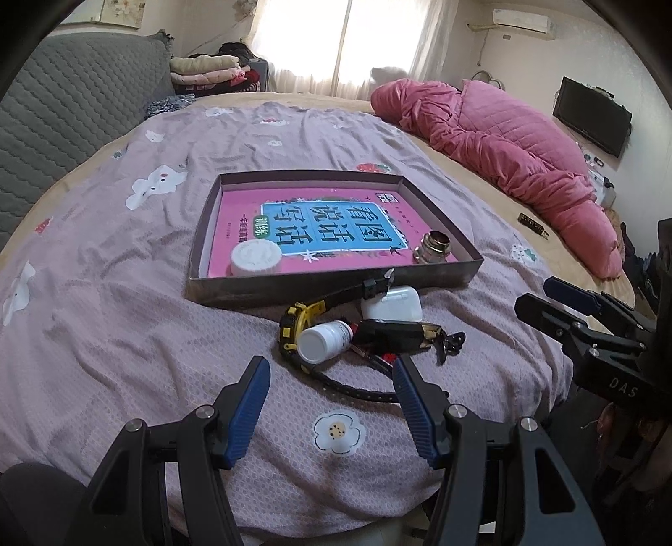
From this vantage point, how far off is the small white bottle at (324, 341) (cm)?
I'd estimate 17.1 cm.

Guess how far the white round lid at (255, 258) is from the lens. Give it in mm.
224 mm or so.

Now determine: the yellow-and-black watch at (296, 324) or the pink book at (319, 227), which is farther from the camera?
It would be the pink book.

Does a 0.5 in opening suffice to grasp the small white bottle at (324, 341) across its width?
Nope.

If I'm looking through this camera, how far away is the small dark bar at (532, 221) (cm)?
About 47.7 cm from the camera.

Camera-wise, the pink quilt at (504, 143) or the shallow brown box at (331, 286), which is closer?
That's the shallow brown box.

